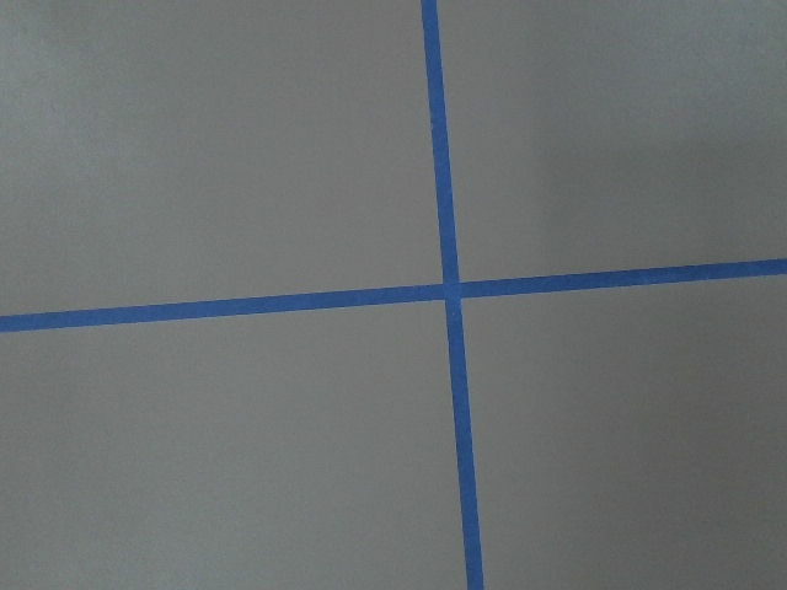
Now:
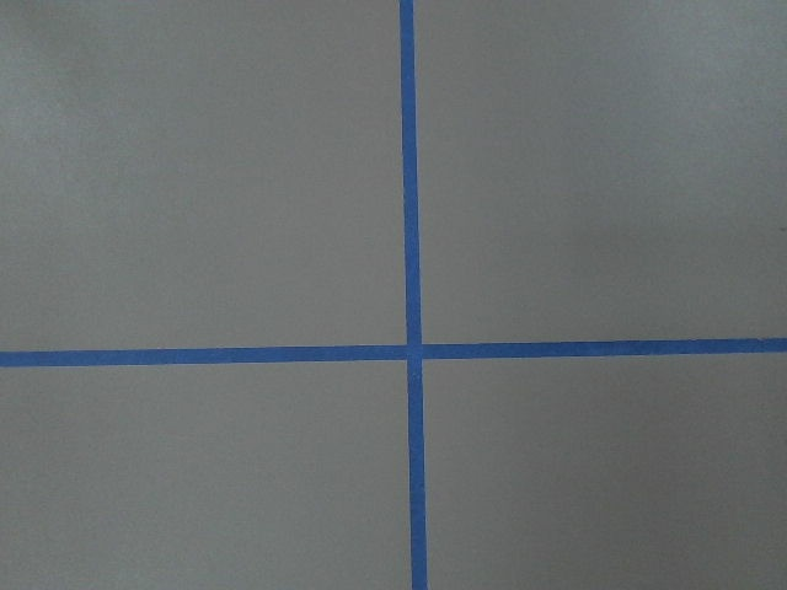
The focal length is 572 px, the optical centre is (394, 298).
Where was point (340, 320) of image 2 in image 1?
[370, 261]
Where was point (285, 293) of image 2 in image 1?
[309, 235]
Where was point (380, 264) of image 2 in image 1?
[410, 198]
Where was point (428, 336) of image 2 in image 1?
[466, 273]
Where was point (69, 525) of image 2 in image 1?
[98, 493]
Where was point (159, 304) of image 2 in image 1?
[173, 254]
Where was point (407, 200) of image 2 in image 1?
[435, 126]
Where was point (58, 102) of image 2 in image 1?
[44, 39]
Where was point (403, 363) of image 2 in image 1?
[442, 303]
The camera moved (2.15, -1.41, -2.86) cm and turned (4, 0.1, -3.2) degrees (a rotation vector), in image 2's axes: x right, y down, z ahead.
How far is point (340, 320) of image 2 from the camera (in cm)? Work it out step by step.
Match in image 1: (370, 261)
Lens distortion: small
Without the rotation = (370, 261) rotated by (-4, -0.1, 3.2) degrees = (370, 300)
Parallax in x = 370 - 340 = 30 px
Pixels from centre = 370 - 394 = -24 px
Depth = (focal length * move right - pixels from centre * move ahead) / parallax = (572 * 2.15 - (-24) * (-2.86)) / 30 = (1229.8 - 68.64) / 30 = 1161.16 / 30 = 38.7 cm
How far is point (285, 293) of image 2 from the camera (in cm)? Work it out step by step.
Match in image 1: (309, 235)
Lens distortion: small
Without the rotation = (309, 235) rotated by (-4, -0.1, 3.2) degrees = (311, 271)
Parallax in x = 311 - 285 = 26 px
Pixels from centre = 311 - 394 = -83 px
Depth = (focal length * move right - pixels from centre * move ahead) / parallax = (572 * 2.15 - (-83) * (-2.86)) / 26 = (1229.8 - 237.38) / 26 = 992.42 / 26 = 38.2 cm
